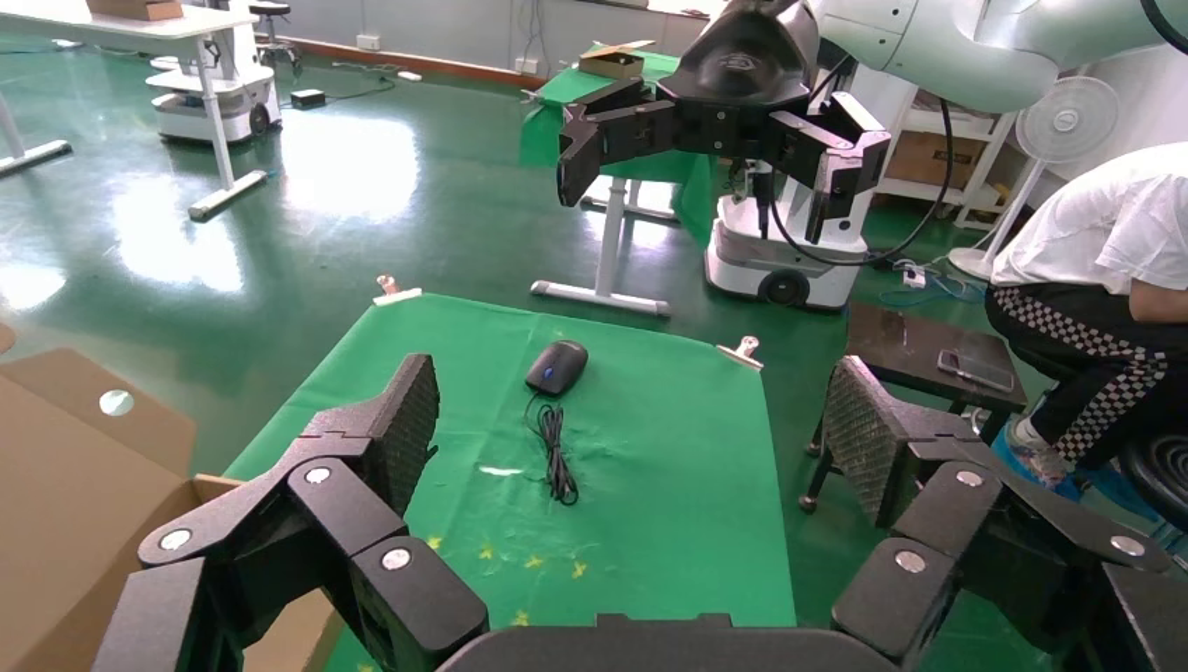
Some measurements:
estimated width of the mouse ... 63 mm
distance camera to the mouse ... 810 mm
